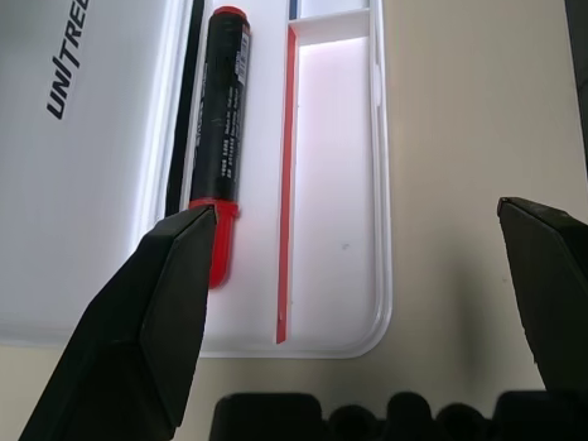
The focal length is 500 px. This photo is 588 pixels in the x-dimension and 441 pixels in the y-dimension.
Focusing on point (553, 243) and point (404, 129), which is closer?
point (553, 243)

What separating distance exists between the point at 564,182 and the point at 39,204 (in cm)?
17.7

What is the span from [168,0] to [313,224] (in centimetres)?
12.6

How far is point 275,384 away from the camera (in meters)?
0.178

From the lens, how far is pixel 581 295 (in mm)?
82

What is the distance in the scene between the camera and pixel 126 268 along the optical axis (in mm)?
95

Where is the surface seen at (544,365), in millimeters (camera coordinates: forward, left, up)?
(96, -49, -29)

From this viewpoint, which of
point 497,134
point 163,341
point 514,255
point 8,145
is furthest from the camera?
point 497,134

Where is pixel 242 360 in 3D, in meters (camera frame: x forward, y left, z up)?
(0.183, 0.018, -0.050)

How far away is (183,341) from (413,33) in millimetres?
167

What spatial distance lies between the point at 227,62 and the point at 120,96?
4.6 centimetres

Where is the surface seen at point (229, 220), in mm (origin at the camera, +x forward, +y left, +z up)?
(193, 25, 0)

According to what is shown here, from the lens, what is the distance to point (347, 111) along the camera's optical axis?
0.659ft

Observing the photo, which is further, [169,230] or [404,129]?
[404,129]

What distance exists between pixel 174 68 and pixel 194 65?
0.012m

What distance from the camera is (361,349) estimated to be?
173 millimetres

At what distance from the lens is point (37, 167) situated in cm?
16.0

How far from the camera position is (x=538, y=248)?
0.325 ft

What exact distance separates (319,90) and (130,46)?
3.13 inches

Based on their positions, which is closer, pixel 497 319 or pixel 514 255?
pixel 514 255

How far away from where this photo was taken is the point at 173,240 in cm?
10.3

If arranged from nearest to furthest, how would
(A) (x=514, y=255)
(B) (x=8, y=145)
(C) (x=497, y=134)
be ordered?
1. (A) (x=514, y=255)
2. (B) (x=8, y=145)
3. (C) (x=497, y=134)

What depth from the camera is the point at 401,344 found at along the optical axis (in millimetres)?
170
